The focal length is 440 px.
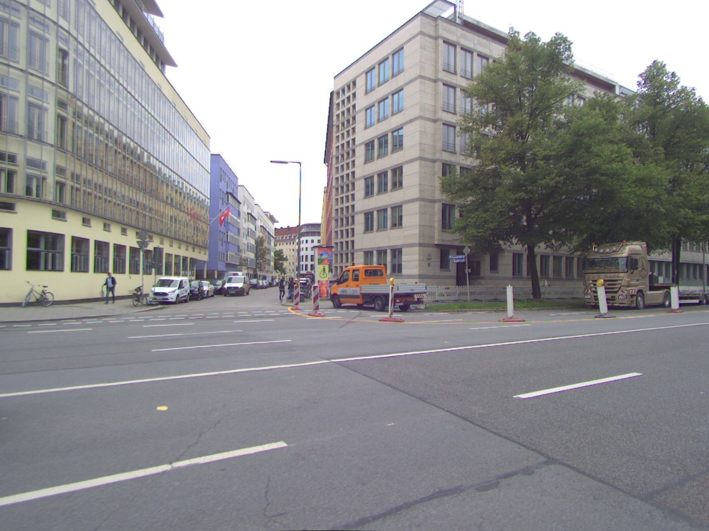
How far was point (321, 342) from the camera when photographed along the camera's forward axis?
8.84 metres

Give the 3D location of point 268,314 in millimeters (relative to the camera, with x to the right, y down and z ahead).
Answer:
(-3253, 1791, 16224)

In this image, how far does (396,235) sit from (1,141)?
999 inches

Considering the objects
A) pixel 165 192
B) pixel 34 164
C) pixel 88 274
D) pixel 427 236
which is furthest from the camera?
pixel 165 192

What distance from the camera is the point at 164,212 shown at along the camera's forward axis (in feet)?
123

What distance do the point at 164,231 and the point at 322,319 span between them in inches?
1121

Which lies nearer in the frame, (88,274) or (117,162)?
(88,274)

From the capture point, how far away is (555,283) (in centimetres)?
3987

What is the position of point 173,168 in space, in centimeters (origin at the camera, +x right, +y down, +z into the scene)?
(-1680, -863, 3949)

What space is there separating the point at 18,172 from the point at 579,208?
99.8 ft

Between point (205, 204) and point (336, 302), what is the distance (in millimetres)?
33293

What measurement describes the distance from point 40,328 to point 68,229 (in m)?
14.1

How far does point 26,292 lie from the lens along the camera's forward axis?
20222mm

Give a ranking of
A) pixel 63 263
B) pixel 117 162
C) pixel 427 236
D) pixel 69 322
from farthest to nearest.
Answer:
pixel 427 236 > pixel 117 162 > pixel 63 263 > pixel 69 322

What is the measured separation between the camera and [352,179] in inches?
1632

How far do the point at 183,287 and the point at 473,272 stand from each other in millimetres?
23502

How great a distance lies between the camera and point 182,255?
44748 mm

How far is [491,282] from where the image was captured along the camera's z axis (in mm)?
34972

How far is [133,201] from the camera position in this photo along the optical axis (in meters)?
30.9

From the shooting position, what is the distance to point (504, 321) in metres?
14.3

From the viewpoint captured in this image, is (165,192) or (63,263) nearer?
(63,263)

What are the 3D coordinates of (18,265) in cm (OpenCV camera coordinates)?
(-1610, 0, 2006)
